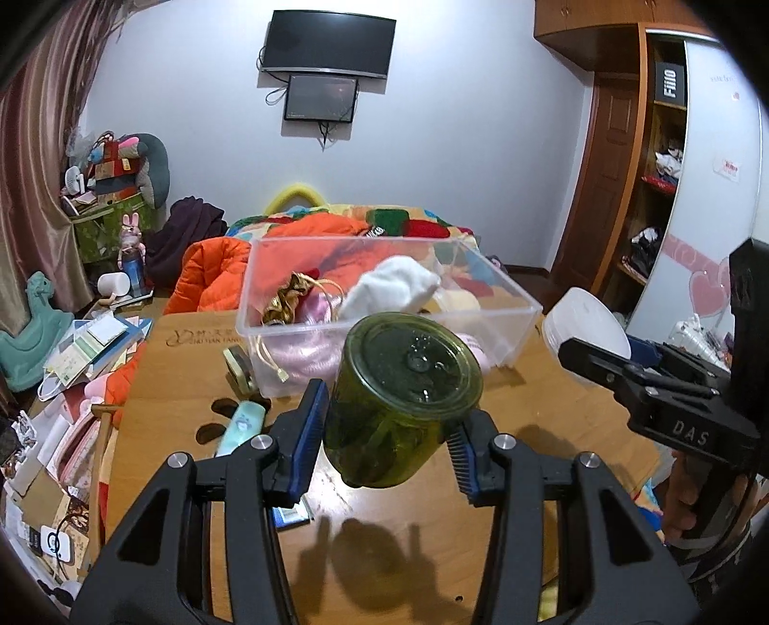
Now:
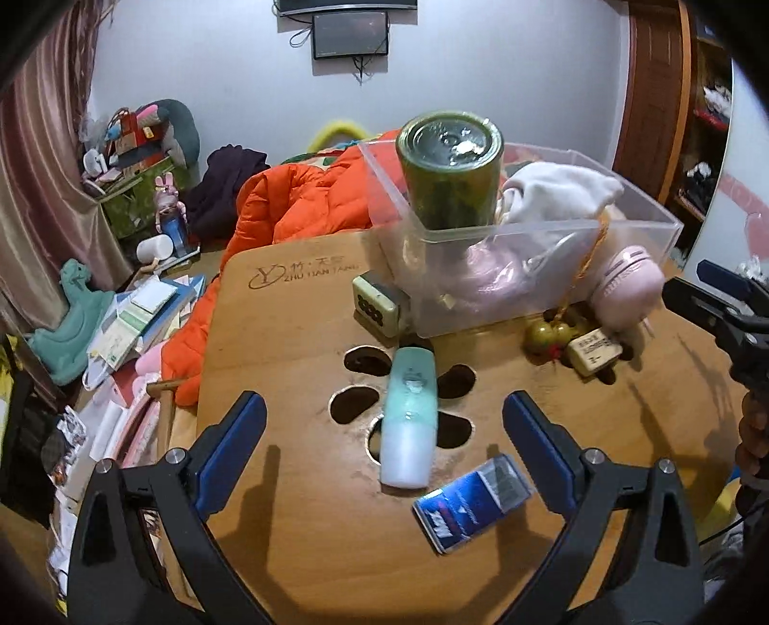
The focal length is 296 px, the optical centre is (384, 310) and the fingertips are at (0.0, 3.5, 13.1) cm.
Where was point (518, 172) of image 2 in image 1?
[377, 267]
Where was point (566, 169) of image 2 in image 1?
[400, 267]
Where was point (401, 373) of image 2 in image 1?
[236, 418]
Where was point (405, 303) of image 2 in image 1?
[252, 371]
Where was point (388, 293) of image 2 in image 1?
[242, 363]
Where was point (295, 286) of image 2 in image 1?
[196, 348]
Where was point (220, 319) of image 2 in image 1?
[143, 365]
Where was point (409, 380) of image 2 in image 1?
[240, 422]
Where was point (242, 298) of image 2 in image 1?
[161, 351]
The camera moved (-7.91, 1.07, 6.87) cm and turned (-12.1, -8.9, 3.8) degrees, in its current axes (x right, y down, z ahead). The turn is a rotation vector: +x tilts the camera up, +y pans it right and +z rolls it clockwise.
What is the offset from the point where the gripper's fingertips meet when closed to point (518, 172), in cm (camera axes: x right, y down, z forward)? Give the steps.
Same point in image 1: (377, 267)
Lens distortion: too large to triangulate
Depth by eye ≈ 19.4 cm
Right of the camera ≈ 10.3 cm
Down from the camera ≈ -10.6 cm
Offset = (right, down, depth) - fingertips = (10.3, -10.6, 19.4) - (0.0, 3.5, 13.1) = (10.3, -14.1, 6.3) cm
Would closing now pinch that exact spot? no
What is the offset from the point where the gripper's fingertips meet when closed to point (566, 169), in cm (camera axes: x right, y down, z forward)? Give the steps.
Same point in image 1: (400, 267)
Lens distortion: too large to triangulate
Depth by eye ≈ 16.3 cm
Right of the camera ≈ 12.9 cm
Down from the camera ≈ -10.0 cm
Offset = (right, down, depth) - fingertips = (12.9, -10.0, 16.3) - (0.0, 3.5, 13.1) = (12.9, -13.5, 3.2) cm
Would closing now pinch that exact spot? no
